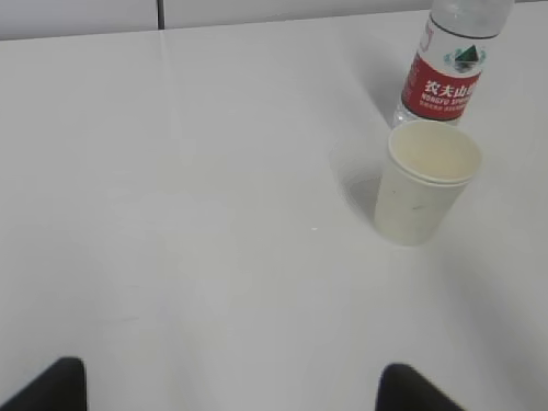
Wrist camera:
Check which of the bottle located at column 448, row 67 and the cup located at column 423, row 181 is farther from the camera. The bottle
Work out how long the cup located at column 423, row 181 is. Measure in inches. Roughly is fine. Roughly 4 in
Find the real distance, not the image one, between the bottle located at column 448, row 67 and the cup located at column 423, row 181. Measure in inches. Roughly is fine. Roughly 6 in
